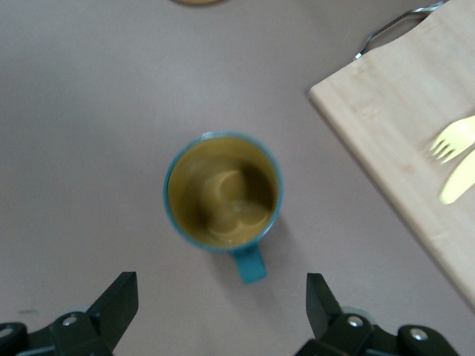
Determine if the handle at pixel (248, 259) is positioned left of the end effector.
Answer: no
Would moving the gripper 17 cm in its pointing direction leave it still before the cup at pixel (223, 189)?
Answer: no
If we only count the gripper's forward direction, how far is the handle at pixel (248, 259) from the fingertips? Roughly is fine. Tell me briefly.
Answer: 3 cm or so.
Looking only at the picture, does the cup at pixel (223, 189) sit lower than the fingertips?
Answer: No.
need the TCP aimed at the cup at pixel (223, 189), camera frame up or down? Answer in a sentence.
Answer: That's a move up.
